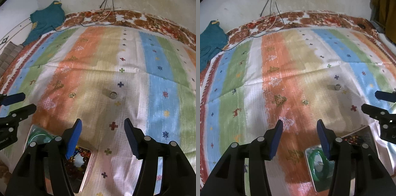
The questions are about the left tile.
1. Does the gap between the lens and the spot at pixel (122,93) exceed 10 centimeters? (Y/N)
Y
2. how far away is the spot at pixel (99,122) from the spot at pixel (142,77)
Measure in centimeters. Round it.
About 18 centimeters
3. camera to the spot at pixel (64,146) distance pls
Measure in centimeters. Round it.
About 7 centimeters
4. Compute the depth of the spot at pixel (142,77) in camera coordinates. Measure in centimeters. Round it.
About 25 centimeters
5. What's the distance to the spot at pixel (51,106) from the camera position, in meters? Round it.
About 0.24 meters
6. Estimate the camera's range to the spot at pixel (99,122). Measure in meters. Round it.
About 0.21 meters
